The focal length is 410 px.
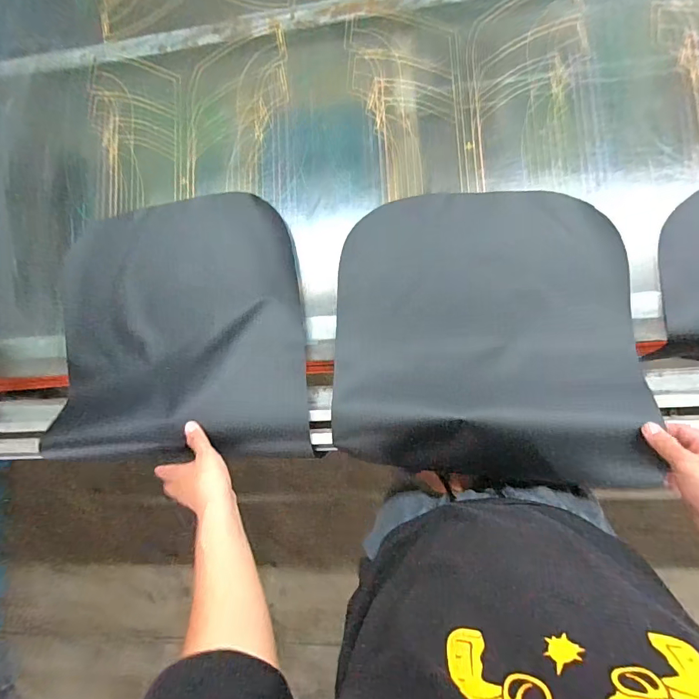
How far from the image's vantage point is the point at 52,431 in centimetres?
67.8

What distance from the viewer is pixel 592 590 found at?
0.993 ft

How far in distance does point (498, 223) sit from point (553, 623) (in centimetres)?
52.0

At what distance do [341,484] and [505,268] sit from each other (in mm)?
900

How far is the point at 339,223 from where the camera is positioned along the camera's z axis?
26.38 inches

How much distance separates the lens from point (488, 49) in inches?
25.82

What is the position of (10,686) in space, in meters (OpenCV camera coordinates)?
(-1.244, 1.238, 1.521)

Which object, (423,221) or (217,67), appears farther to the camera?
(217,67)

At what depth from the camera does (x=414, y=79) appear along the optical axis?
2.235ft

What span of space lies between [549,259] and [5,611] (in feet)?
6.790

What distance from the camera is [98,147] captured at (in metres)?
0.753

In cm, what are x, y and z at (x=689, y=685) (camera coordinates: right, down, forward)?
(18.4, 18.2, 22.4)

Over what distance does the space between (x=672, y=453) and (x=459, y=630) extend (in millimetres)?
343

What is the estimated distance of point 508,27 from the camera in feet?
2.145

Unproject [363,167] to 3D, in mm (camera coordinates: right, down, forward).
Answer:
(23, -298, 678)

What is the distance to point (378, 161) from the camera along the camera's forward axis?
0.674 m

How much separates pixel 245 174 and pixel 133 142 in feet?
0.735

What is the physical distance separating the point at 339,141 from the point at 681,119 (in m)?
0.513

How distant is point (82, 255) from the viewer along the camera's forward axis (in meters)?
0.737

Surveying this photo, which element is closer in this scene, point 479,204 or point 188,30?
point 479,204

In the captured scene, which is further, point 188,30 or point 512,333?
point 188,30
